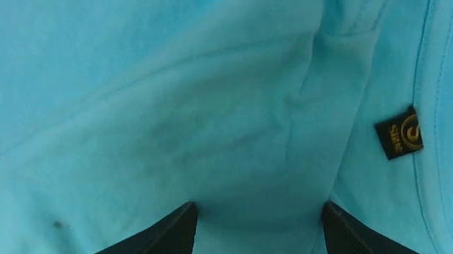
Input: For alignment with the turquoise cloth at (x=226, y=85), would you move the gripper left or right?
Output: Left.
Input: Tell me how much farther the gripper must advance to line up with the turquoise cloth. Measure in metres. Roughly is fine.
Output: Approximately 0.03m.
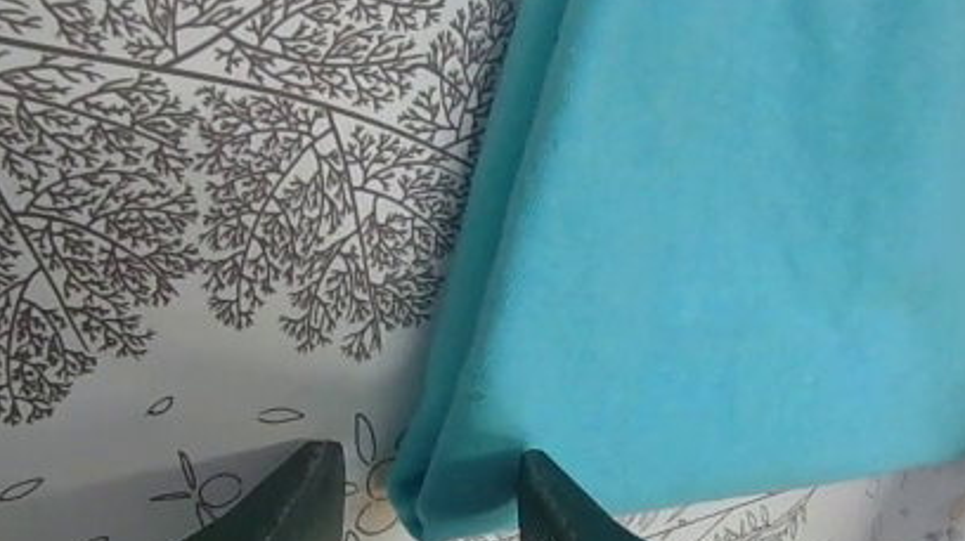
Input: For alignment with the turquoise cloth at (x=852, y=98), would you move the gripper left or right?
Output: Right.
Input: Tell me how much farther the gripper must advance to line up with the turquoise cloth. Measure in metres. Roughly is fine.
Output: Approximately 0.06m.
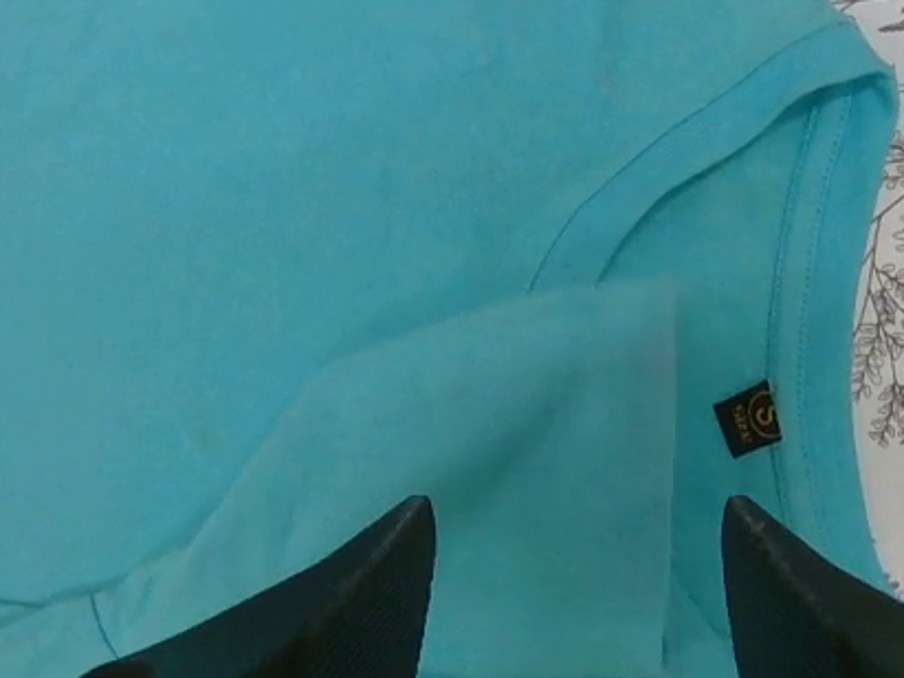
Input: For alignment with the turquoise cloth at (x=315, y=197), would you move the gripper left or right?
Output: Left.
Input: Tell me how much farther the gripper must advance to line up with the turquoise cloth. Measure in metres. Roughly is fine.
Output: Approximately 0.12m.
